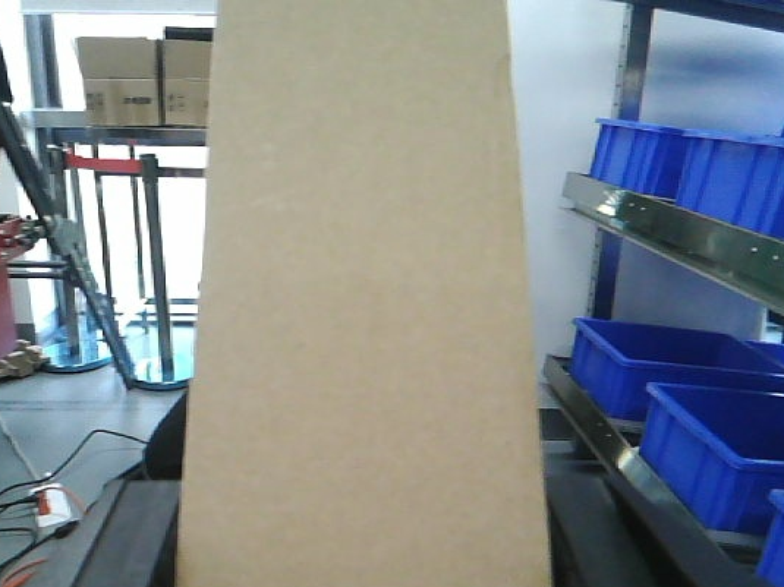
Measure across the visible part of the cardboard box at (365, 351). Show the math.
True span: about 4.1 cm
Opposite edges: (197, 351), (532, 351)
Span in the image = 532 - 197 = 335 px
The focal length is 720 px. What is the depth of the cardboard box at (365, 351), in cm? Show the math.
Depth = focal length * true span / span in the image = 720 * 4.1 / 335 = 8.8 cm
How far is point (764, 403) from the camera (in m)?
1.52
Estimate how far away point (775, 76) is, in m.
1.79
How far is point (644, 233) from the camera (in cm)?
150.9
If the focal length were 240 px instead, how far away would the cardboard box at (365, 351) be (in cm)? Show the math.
Depth = focal length * true span / span in the image = 240 * 4.1 / 335 = 2.9 cm
